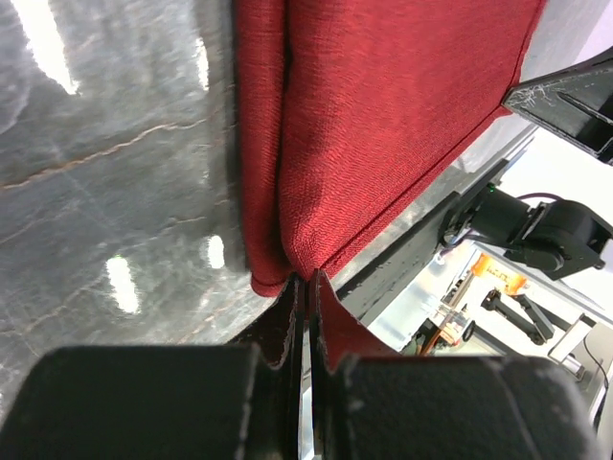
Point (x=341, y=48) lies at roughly 11.0 cm from the camera.
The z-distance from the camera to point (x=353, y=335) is 8.5 cm.
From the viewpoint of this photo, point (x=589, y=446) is 2.9 cm away.
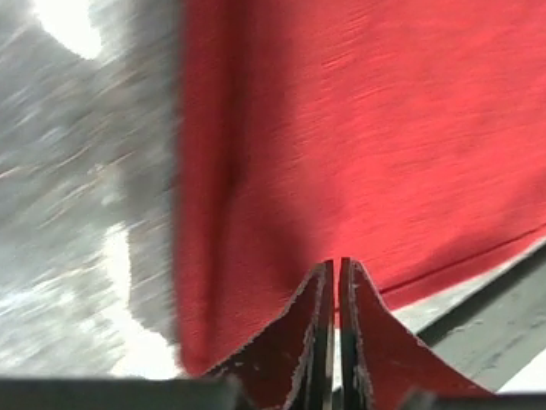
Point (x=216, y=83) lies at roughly 15.4 cm from the camera.
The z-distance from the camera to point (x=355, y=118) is 19.0 cm.
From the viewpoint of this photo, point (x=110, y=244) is 16.0 cm away.
